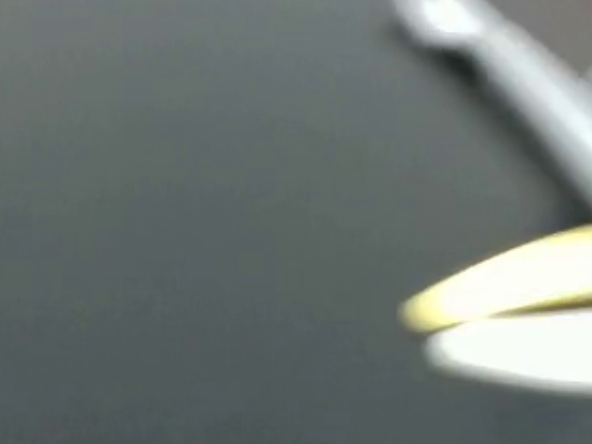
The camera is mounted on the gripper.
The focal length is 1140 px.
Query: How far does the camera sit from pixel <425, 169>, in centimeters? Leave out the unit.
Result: 37.5
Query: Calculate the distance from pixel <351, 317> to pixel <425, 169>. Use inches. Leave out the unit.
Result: 3.1
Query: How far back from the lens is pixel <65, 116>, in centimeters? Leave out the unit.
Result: 37.0
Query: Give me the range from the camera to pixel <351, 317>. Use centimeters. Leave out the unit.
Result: 31.6
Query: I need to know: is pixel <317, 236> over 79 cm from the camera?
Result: nope
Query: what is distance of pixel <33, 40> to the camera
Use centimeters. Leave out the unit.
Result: 40.2
